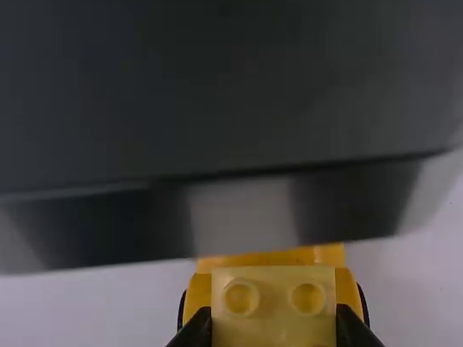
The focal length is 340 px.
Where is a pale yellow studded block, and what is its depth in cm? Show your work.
Position in the image: (273, 314)
Endpoints: (213, 335), (335, 335)
Span in pixels = 335 - 213 = 122 px
True span ~ 3.2 cm
Distance = focal length * true span / span in pixels = 340 * 3.2 / 122 = 8.9 cm
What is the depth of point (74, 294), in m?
0.134
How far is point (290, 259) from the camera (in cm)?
11.4
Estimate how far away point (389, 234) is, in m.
0.139
